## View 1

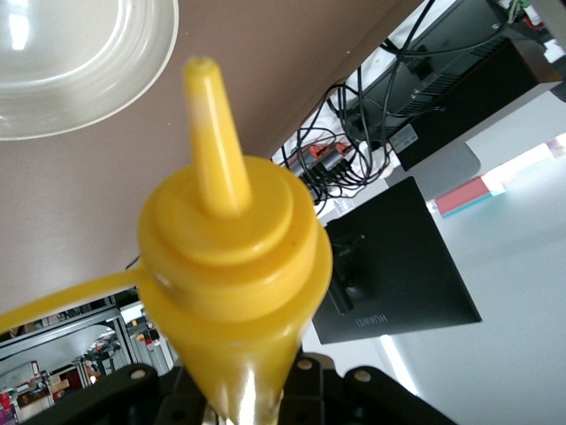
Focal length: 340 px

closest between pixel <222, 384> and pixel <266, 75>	Pixel <222, 384>
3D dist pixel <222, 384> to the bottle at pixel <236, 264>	0.039 metres
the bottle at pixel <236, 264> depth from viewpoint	0.064 metres
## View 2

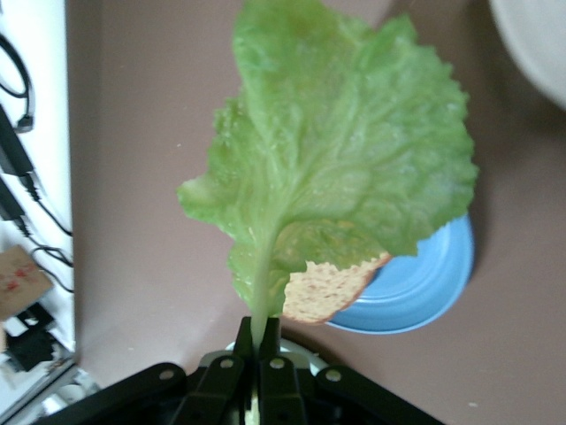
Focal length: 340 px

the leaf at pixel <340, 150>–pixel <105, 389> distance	0.107 metres
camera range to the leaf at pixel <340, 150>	0.123 metres
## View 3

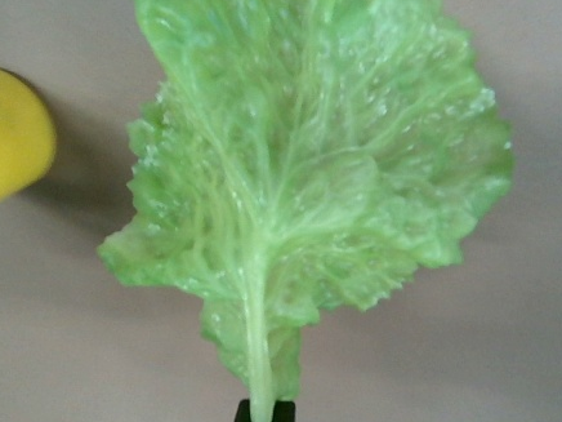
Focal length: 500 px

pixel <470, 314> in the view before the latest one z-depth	0.274 metres
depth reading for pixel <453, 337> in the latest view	0.215 metres
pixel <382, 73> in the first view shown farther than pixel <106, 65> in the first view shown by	0.244 metres
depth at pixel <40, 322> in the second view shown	0.785 metres
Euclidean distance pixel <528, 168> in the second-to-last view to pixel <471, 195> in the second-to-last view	0.096 metres
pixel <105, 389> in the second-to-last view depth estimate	0.101 metres
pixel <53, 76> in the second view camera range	0.381 metres
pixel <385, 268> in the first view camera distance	0.820 metres
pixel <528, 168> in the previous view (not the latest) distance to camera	0.203 metres
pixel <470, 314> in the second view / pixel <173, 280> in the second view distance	0.374 metres
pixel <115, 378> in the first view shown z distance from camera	0.108 metres
